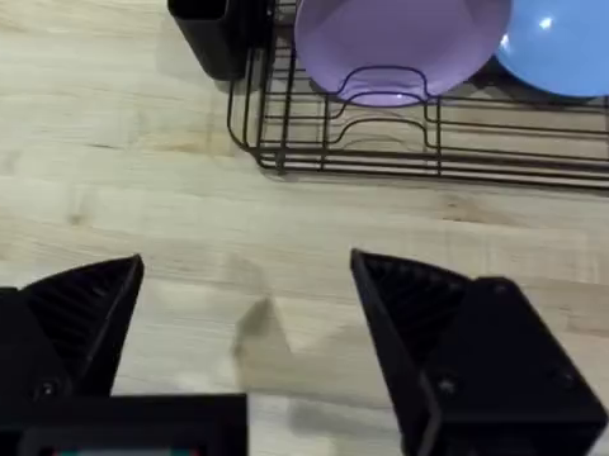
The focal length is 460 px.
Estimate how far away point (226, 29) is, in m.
0.391
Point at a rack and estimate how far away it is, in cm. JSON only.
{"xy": [497, 133], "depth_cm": 46.1}
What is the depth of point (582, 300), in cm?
41.3
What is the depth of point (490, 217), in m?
0.441
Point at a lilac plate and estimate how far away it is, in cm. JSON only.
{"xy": [435, 37], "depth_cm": 41.8}
